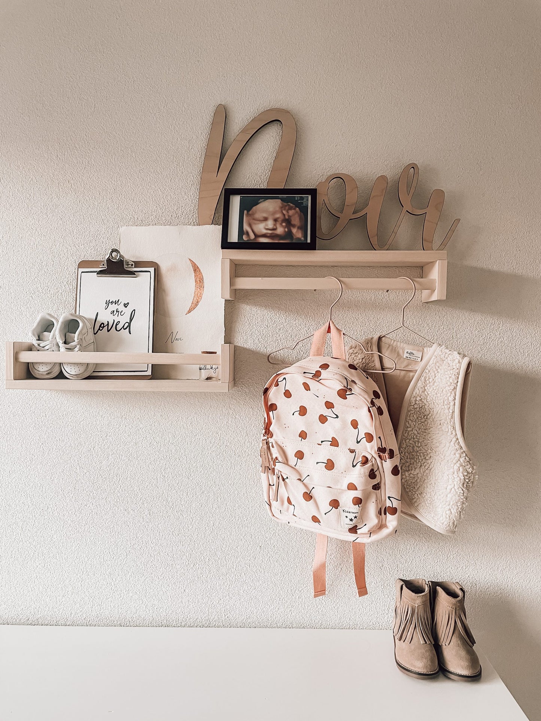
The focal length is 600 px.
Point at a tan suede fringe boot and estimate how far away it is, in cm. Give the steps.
Location: (414, 629)
Opposite edges: (410, 580), (418, 678)
Apparent span = sqrt((418 - 410)^2 + (678 - 580)^2) = 98 px
True span ≈ 16.5 cm
Depth = focal length * true span / apparent span = 600 * 16.5 / 98 = 101.0 cm
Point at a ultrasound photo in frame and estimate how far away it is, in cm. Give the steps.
Location: (269, 218)
Opposite edges: (224, 218), (315, 219)
Apparent span = sqrt((315 - 224)^2 + (219 - 218)^2) = 91 px
True span ≈ 15.6 cm
Depth = focal length * true span / apparent span = 600 * 15.6 / 91 = 102.9 cm
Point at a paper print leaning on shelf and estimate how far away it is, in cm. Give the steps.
Location: (182, 288)
Opposite edges: (172, 226), (197, 378)
Apparent span = sqrt((197 - 172)^2 + (378 - 226)^2) = 154 px
True span ≈ 27.9 cm
Depth = focal length * true span / apparent span = 600 * 27.9 / 154 = 108.7 cm
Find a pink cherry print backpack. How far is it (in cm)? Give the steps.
Location: (330, 455)
Opposite edges: (315, 334), (358, 593)
Apparent span = sqrt((358 - 315)^2 + (593 - 334)^2) = 263 px
True span ≈ 43.2 cm
Depth = focal length * true span / apparent span = 600 * 43.2 / 263 = 98.6 cm
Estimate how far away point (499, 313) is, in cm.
109.2
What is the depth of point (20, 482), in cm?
113.1
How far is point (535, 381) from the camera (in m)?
1.096
